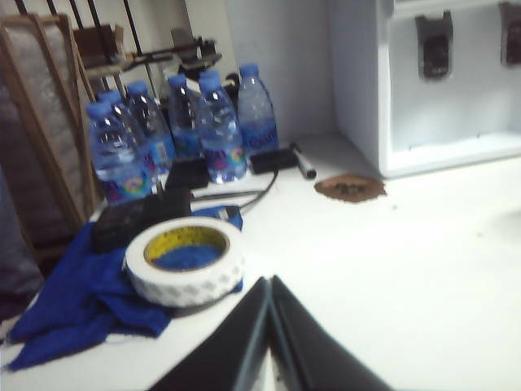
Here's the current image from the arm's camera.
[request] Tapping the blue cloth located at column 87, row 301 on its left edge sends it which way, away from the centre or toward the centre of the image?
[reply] toward the centre
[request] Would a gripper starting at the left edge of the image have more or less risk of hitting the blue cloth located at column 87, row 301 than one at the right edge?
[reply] more
